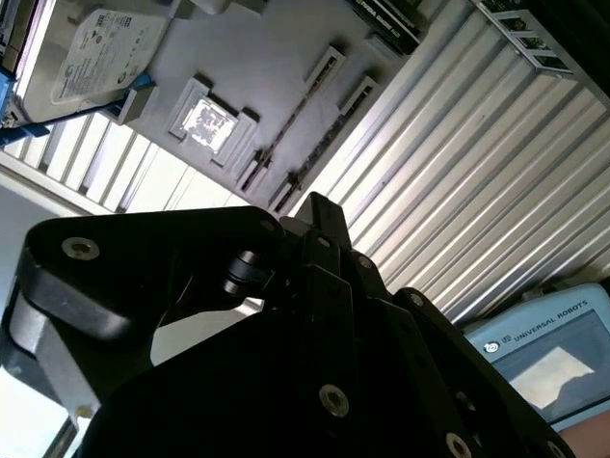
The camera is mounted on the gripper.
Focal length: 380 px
**At what distance from the camera does the spot at [410, 97] appear (millimetres)? Digits only.**
330

**Could you estimate how far the spot at [601, 281] is from the camera (millimetres)? Digits only.**
415

**What is the true 3D distance from the spot at [601, 281] to the spot at [495, 182] (millimetres)? Digits only.**
184

